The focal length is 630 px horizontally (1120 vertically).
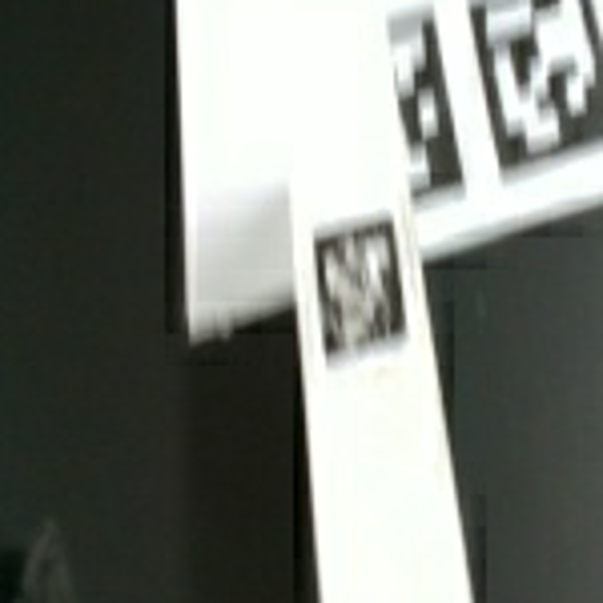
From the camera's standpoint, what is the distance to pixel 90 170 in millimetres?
238

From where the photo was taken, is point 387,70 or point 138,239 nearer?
point 387,70

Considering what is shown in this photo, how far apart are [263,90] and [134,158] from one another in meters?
0.048

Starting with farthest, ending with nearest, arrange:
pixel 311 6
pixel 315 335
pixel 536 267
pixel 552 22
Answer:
pixel 552 22 → pixel 536 267 → pixel 311 6 → pixel 315 335

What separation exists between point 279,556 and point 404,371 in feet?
0.220

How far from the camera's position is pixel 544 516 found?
0.185 metres

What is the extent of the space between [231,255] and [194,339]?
2.1 cm

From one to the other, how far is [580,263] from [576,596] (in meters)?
0.064

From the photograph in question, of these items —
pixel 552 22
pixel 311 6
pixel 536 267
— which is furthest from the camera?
pixel 552 22

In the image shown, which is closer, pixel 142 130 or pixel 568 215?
pixel 568 215

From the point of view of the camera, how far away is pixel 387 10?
0.800 feet

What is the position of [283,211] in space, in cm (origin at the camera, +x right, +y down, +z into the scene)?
(-0.6, -1.8, 22.4)

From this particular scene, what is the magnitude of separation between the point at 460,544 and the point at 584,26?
0.511 ft

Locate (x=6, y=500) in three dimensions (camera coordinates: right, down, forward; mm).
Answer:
(-90, 34, 206)

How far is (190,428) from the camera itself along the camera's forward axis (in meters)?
0.206

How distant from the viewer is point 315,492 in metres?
0.135

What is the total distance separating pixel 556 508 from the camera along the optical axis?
0.185 metres

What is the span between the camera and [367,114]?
0.161 metres

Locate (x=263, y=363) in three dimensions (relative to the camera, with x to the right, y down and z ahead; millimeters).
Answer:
(-12, 11, 209)

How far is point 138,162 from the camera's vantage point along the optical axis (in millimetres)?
236

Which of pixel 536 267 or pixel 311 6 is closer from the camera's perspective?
pixel 311 6

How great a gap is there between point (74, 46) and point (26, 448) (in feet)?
0.304

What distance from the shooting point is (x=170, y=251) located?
8.85 inches
